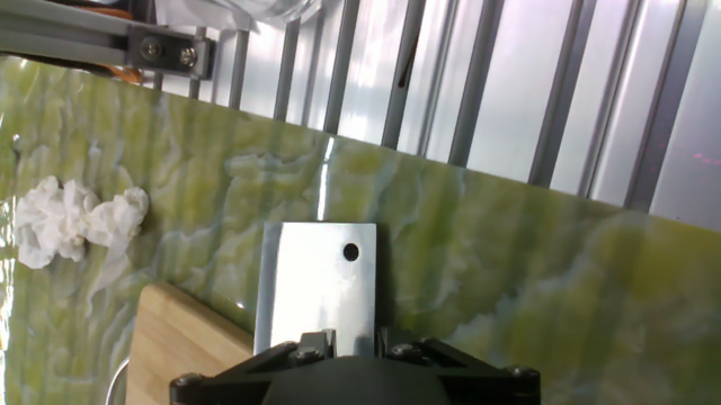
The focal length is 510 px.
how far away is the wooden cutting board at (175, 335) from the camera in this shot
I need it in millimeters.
Roughly 345 mm.
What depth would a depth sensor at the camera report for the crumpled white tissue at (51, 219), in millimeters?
Roughly 429 mm.
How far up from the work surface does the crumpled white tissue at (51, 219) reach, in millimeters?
Roughly 24 mm.
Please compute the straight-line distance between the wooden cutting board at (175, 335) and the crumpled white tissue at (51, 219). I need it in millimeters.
Roughly 175 mm.
